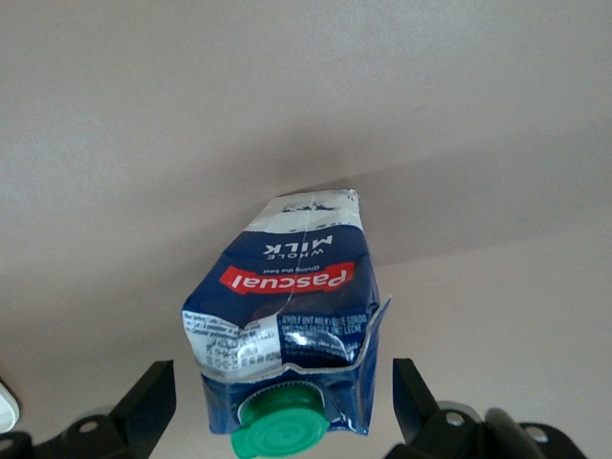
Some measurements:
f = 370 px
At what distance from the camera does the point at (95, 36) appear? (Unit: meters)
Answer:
0.284 meters
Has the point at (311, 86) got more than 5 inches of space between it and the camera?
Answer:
yep
